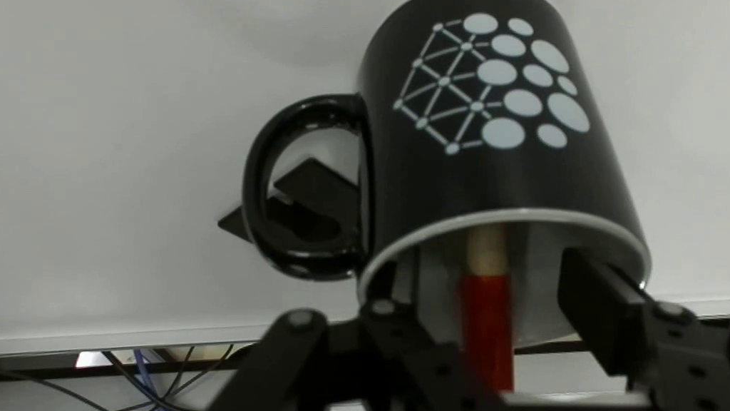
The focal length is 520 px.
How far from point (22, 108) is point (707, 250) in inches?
14.32

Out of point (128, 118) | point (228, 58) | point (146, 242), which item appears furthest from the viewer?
point (146, 242)

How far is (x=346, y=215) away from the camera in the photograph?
269 mm

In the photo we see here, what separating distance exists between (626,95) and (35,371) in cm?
53.9

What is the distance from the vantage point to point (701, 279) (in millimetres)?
331

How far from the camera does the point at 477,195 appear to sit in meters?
0.12

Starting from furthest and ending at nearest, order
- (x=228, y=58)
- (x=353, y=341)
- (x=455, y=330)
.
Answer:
(x=228, y=58), (x=455, y=330), (x=353, y=341)

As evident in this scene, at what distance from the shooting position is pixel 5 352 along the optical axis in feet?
1.32

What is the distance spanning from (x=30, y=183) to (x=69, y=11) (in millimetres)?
109

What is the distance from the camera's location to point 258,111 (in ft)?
0.74

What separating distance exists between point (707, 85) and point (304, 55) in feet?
0.54

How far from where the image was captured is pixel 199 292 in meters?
0.35

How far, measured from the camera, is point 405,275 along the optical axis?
152mm

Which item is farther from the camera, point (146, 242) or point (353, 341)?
point (146, 242)

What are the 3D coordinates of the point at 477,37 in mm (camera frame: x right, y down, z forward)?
(32, -48, 148)

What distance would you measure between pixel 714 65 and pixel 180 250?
27.9 cm

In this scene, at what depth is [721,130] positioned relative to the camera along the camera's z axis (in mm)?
229

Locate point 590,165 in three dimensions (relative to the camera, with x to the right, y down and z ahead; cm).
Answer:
(5.4, -1.0, 12.3)

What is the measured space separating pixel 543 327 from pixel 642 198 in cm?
13.4

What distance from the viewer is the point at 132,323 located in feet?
1.25

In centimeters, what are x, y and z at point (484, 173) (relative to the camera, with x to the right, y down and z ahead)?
(2.7, -0.7, 11.8)

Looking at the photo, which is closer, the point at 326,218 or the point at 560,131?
the point at 560,131

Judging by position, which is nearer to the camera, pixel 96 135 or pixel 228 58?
pixel 228 58
